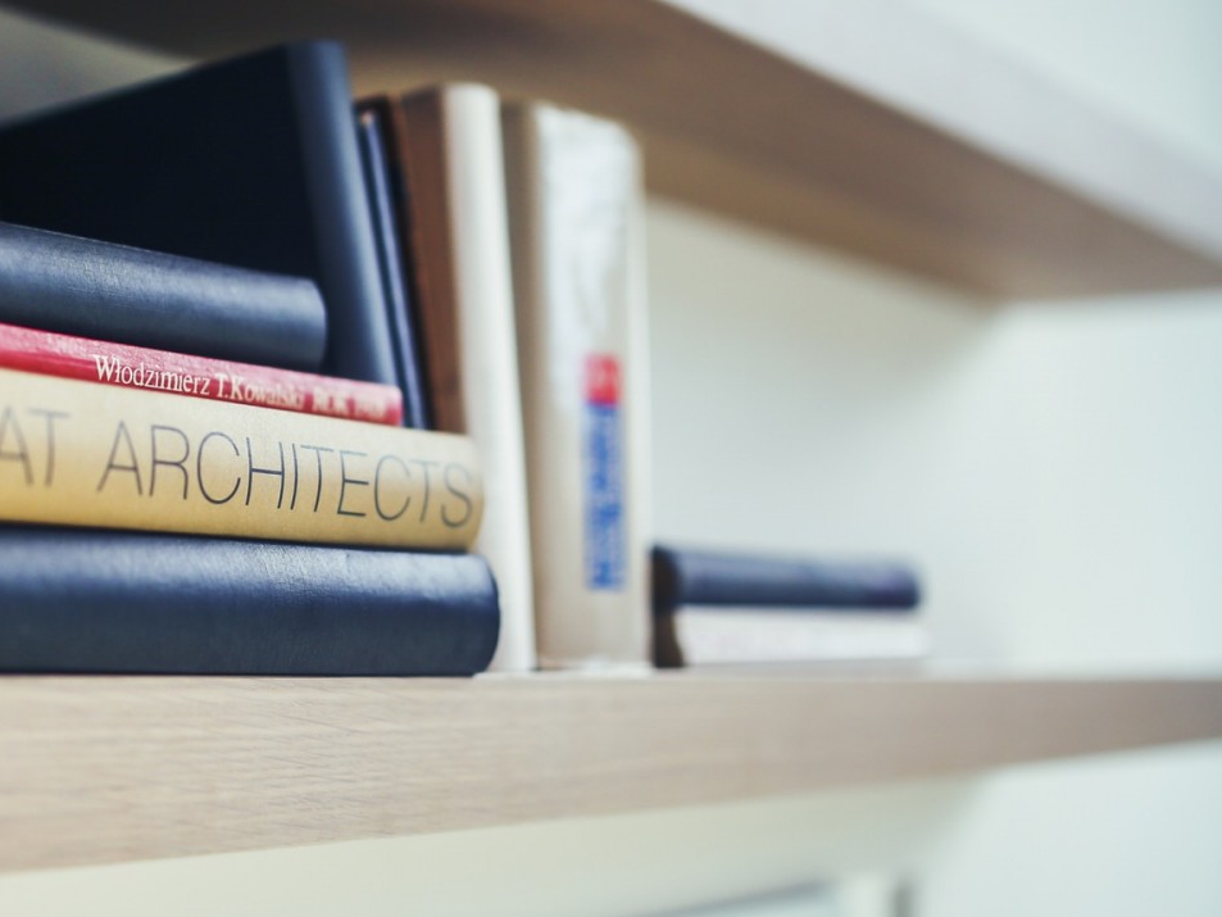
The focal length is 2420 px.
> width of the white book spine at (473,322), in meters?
Around 0.03 m, I'd say.
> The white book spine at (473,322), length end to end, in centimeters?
About 22 cm, I think.
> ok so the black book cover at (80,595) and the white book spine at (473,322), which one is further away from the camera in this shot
It's the white book spine.
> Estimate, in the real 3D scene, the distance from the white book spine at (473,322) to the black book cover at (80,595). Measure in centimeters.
Close to 29 cm.
